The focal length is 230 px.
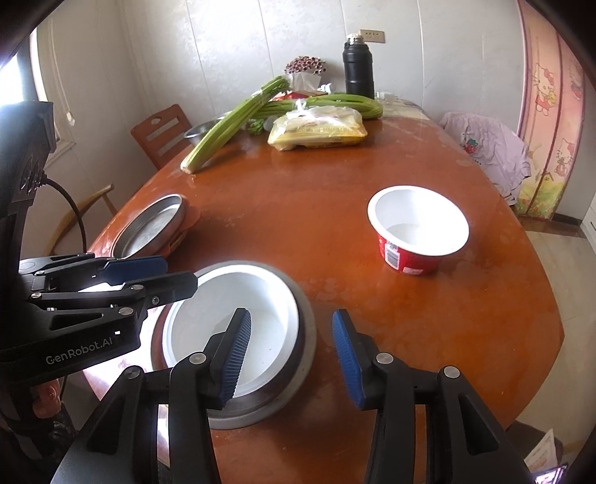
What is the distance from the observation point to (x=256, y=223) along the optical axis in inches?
12.32

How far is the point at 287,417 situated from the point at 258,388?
65 mm

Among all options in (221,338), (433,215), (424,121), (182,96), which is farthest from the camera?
(182,96)

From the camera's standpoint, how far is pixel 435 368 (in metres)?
0.153

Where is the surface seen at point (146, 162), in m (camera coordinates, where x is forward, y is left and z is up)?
(1.166, 0.941, 0.593)

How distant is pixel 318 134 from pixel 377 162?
0.448 ft

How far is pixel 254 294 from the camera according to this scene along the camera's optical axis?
0.195 metres

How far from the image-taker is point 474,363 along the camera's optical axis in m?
0.143

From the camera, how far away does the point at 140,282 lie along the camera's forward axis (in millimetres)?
109

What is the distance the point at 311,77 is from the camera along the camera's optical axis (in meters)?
0.603

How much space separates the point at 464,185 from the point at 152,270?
0.470m

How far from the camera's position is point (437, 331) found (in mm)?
174

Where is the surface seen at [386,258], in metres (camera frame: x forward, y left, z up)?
(0.229, -0.097, -0.003)

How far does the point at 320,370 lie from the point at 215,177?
413 millimetres

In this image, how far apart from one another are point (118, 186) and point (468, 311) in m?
1.487

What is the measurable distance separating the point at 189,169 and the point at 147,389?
51.0cm

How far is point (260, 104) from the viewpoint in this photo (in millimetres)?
523

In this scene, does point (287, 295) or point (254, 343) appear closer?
point (287, 295)

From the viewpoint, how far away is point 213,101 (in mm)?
1057

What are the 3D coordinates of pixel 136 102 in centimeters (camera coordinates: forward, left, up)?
(95.6, 99.5, 96.4)

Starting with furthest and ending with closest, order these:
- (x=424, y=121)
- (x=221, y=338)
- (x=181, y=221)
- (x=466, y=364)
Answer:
(x=424, y=121)
(x=181, y=221)
(x=466, y=364)
(x=221, y=338)

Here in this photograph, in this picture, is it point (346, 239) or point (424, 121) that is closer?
point (346, 239)
